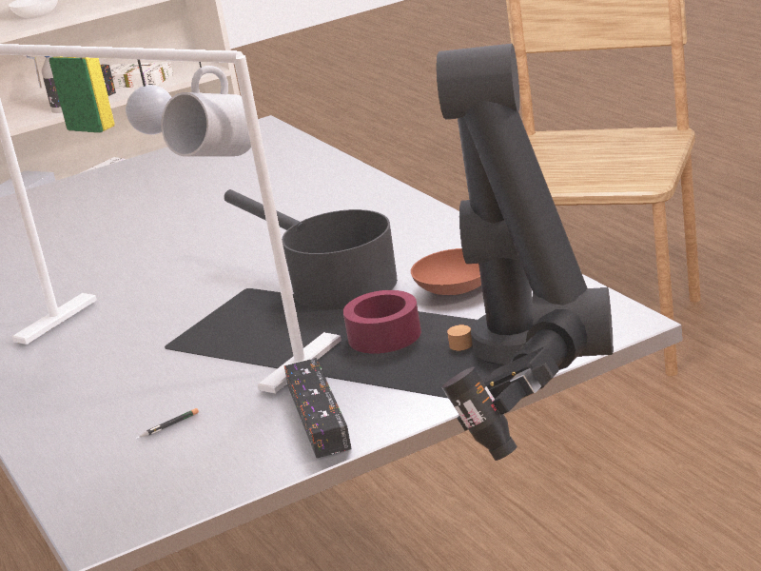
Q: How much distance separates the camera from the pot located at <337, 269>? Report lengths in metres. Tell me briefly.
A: 2.16 meters.
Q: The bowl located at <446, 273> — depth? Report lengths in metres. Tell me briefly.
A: Estimated at 2.24 meters.
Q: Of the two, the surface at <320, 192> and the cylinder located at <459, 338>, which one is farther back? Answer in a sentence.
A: The surface at <320, 192> is further away.
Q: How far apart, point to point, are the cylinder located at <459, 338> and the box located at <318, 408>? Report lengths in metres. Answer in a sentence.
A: My estimate is 0.26 meters.
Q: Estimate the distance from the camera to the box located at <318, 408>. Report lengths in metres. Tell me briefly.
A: Looks like 1.85 meters.
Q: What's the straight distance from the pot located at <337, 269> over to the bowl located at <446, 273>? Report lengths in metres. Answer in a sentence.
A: That's roughly 0.18 meters.
